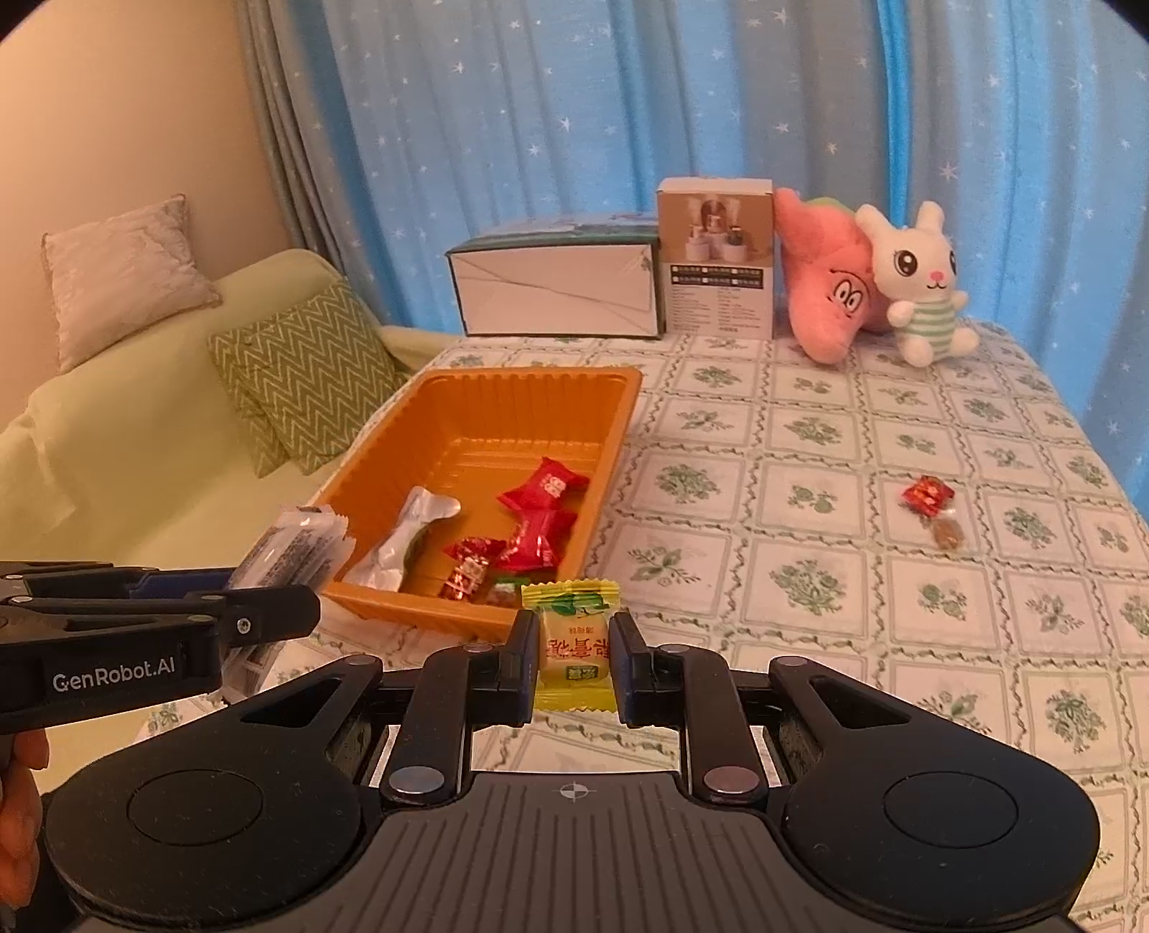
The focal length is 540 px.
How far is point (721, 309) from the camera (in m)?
0.604
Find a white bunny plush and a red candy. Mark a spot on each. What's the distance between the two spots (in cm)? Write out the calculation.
White bunny plush: pixel (915, 267), depth: about 45.9 cm
Red candy: pixel (532, 549), depth: about 35.8 cm
Difference in the image plane: about 49.1 cm
Depth difference = 45.9 - 35.8 = 10.1 cm
Total distance = sqrt(difference in the image plane^2 + depth difference^2) = sqrt(49.1^2 + 10.1^2) = 50.1 cm
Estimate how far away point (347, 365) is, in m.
1.204
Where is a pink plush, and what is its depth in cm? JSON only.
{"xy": [827, 254], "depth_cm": 52.7}
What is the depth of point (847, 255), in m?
0.518
